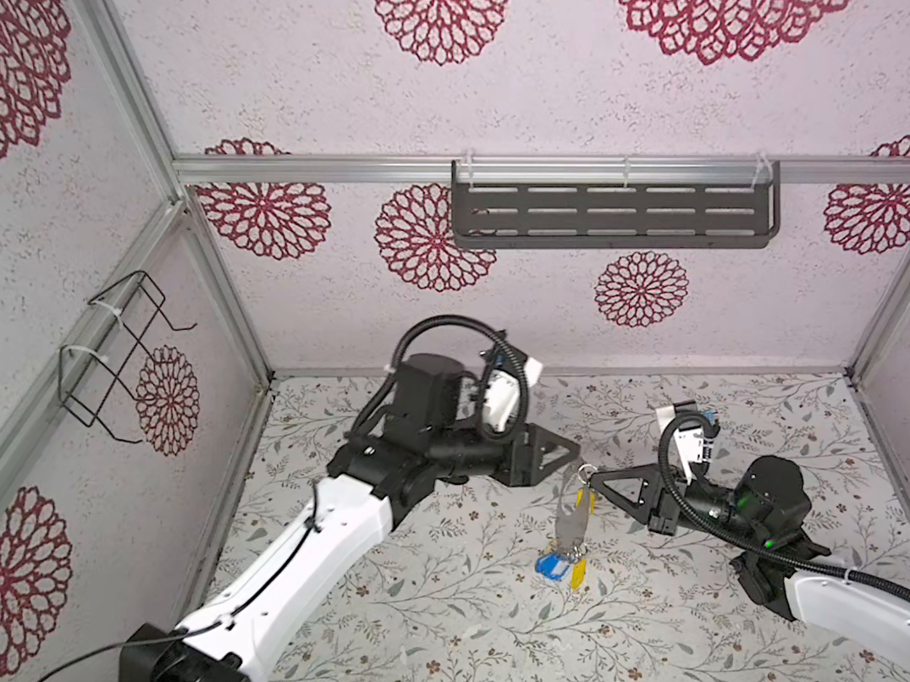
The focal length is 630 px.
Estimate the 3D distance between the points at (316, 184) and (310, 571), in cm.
71.9
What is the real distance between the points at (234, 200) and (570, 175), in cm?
53.1
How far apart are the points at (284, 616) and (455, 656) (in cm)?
46.2
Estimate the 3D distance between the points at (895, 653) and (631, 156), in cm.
75.1
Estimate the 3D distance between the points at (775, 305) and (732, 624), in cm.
60.0
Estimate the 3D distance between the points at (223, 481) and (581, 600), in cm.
68.4
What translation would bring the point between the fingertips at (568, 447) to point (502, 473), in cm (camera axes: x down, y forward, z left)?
2.7, -6.8, 7.5
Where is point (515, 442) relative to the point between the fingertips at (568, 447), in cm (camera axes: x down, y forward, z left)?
-0.7, -9.2, 6.0
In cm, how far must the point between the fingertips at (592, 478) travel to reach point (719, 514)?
14.7
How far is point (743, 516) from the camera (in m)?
0.668
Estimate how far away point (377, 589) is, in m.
0.952
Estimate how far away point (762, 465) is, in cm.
64.0
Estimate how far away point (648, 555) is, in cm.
98.8
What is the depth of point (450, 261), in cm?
109.5
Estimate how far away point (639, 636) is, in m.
0.905
